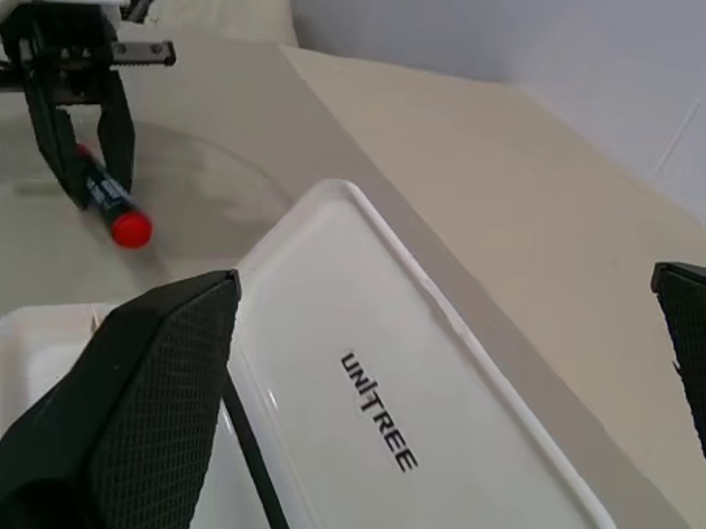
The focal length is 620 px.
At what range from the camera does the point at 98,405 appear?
0.208 ft

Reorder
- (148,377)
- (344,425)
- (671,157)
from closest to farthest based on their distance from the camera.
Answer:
1. (148,377)
2. (344,425)
3. (671,157)

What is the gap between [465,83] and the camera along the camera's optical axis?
825 millimetres

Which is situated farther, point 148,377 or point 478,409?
point 478,409

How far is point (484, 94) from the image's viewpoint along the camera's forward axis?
80.9cm

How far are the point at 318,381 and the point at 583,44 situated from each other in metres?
0.664

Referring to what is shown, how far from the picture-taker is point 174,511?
7.5 centimetres

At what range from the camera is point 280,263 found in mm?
286

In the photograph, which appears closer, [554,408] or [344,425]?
[344,425]

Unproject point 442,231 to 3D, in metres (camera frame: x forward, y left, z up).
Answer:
(0.475, -0.070, 0.026)

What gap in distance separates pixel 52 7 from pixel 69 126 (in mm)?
59

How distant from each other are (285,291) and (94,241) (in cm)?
13.5

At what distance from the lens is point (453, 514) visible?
0.651ft

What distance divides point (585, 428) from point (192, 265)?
0.783 ft

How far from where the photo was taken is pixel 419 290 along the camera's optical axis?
0.759ft

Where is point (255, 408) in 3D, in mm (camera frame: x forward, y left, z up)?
(264, 41, -61)

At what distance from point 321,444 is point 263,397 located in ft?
0.128

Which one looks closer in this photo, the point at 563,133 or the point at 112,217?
the point at 112,217

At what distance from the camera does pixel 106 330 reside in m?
0.075

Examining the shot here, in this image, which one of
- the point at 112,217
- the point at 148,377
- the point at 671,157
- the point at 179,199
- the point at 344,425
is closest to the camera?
the point at 148,377

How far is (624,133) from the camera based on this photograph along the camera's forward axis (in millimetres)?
712

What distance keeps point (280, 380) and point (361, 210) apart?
0.081 metres

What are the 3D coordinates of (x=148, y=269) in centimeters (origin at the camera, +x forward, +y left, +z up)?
(34.3, 11.1, -0.3)
